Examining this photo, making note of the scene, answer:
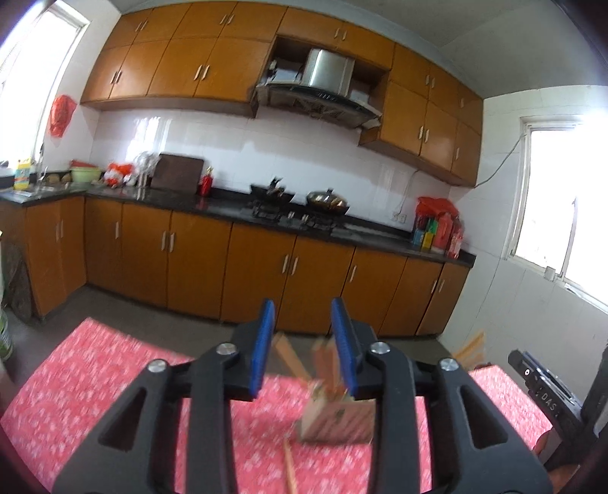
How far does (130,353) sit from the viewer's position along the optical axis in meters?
0.323

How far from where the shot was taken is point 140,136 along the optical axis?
1.492 m

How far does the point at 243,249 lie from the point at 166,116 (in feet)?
4.546

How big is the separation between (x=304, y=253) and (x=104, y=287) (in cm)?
148.6

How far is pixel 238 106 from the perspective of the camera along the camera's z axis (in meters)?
1.350

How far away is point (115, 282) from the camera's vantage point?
1.234m

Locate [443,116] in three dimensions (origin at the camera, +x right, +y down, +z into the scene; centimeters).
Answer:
(116.9, -110.2, 146.1)

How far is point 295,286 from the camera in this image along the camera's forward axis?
4.688ft

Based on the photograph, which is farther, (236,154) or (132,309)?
(236,154)

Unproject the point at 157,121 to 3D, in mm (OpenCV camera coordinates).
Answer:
(-1246, -1084, 1485)

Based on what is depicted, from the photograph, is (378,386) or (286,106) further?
(286,106)

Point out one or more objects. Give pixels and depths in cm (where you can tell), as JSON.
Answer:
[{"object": "perforated utensil holder", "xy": [336, 420], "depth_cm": 24.9}, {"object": "red floral tablecloth", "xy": [95, 380]}]

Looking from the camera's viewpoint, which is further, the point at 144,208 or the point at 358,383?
the point at 144,208

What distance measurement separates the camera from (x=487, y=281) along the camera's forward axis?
1.442 m

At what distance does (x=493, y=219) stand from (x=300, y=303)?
171.1 cm

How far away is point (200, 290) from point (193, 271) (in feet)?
0.429

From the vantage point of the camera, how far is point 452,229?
171.2cm

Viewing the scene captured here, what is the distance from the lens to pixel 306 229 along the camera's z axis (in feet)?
4.487
